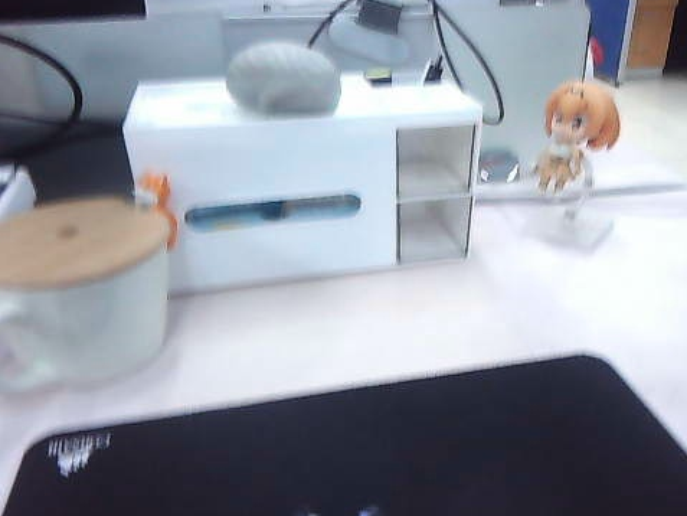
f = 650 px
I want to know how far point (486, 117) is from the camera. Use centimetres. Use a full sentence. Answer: The range from the camera to point (486, 117) is 60.0cm.
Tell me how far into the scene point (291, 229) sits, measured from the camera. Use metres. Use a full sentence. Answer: Measured from the camera, point (291, 229) is 0.455m away.
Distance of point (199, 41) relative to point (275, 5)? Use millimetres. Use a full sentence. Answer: Between point (275, 5) and point (199, 41), the distance is 71mm.
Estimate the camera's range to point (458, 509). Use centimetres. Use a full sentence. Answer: In this image, the depth of point (458, 509) is roughly 28.4cm.
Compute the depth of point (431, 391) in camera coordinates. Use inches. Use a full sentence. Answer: The distance between the lens and point (431, 391) is 14.1in.
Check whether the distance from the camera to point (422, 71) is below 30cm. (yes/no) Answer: No.
